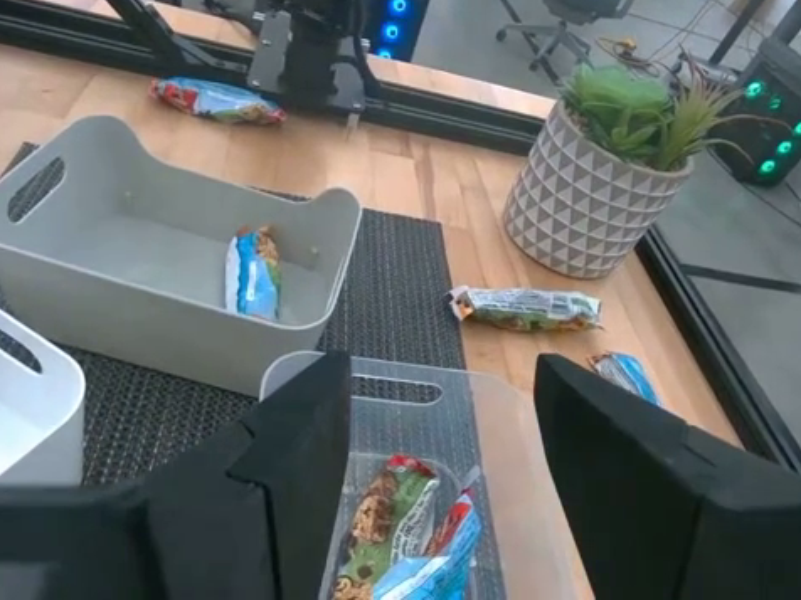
tcp to the potted plant along the approach axis, how far
No need to be exact.
roughly 14 inches
From the wrist cam's point of view, where is the potted plant relative to the gripper's aim, horizontally and vertically? No need to be exact.
7 inches right, 1 inch up
